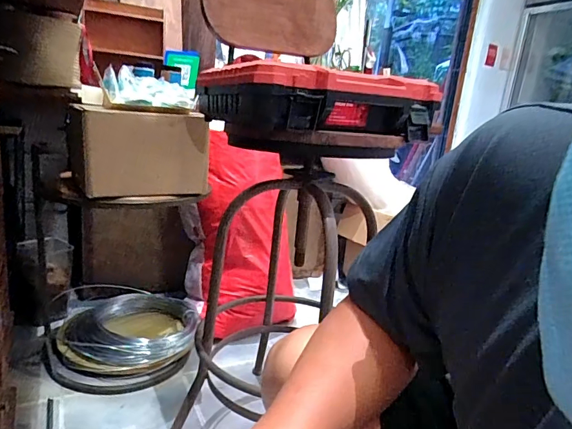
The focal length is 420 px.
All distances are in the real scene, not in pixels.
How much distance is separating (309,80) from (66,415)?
92.8 centimetres

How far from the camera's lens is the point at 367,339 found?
41.9cm

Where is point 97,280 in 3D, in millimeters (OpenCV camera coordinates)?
(-668, 235, 1473)

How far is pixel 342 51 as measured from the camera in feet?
7.121

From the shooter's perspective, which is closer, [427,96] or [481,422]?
[481,422]

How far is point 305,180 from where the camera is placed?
0.805m

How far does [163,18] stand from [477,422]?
185.8 cm

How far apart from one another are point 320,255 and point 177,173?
1021 millimetres

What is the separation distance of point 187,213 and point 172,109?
513 mm

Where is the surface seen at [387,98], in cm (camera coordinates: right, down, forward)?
(16.1, -18.4, 67.7)

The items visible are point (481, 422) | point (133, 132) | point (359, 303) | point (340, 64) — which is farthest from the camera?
point (340, 64)

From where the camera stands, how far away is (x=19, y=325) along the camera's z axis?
1.257m

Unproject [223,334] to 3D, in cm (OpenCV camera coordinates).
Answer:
(-19.9, 38.3, 134.2)

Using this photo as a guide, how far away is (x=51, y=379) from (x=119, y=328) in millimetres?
259

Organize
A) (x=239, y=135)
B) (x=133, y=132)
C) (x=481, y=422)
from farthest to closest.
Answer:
(x=133, y=132) → (x=239, y=135) → (x=481, y=422)

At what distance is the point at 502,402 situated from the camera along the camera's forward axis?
24.1 centimetres

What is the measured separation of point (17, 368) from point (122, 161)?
2.119 feet

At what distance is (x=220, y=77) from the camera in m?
0.707

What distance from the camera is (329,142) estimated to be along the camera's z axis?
65.1 centimetres

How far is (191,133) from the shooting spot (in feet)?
3.271

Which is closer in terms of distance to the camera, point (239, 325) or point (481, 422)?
point (481, 422)

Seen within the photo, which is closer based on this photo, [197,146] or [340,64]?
[197,146]

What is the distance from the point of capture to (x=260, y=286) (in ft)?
4.553
